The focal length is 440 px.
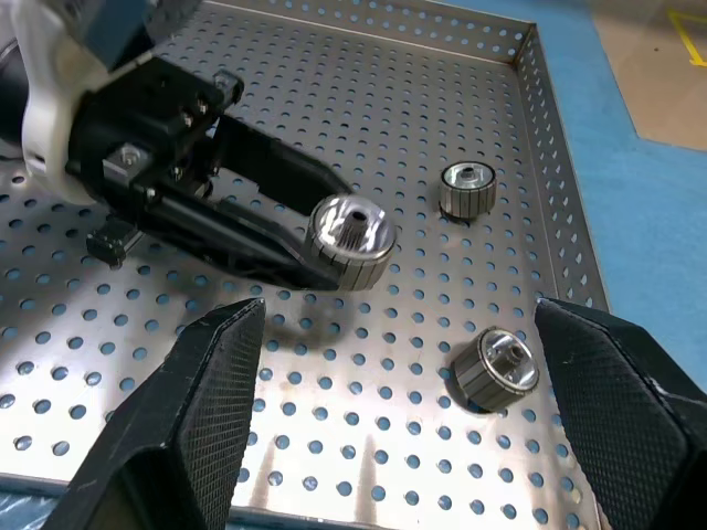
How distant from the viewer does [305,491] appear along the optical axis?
0.179 meters

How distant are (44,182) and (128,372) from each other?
9.0 cm

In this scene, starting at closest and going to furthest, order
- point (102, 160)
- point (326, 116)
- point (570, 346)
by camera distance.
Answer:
1. point (570, 346)
2. point (102, 160)
3. point (326, 116)

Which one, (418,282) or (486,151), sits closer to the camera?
(418,282)

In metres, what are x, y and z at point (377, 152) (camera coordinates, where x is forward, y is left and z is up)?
(0.308, -0.022, 0.079)

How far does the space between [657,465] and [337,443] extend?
150mm

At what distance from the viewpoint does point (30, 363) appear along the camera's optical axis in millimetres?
189

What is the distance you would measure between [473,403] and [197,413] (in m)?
0.179

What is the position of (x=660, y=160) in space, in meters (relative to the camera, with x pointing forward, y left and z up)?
(0.358, -0.262, 0.086)

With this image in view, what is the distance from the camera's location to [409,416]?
0.675 ft

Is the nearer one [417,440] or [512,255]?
[417,440]

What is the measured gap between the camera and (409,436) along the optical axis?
20.0cm

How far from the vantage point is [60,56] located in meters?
0.122

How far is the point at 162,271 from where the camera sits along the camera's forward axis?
0.741 feet

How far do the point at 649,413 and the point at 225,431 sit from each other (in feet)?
0.219

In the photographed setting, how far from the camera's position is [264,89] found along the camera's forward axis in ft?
1.082

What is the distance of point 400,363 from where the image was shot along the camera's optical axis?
22.0 cm

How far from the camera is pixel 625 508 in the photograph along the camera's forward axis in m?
0.067

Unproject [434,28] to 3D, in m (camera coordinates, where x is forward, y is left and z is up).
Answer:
(0.396, -0.081, 0.217)

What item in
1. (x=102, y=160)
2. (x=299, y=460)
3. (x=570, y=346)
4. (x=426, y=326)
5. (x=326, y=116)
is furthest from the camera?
(x=326, y=116)

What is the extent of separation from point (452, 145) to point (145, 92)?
0.762 ft

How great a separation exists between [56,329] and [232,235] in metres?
0.114

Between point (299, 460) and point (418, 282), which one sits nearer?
point (299, 460)
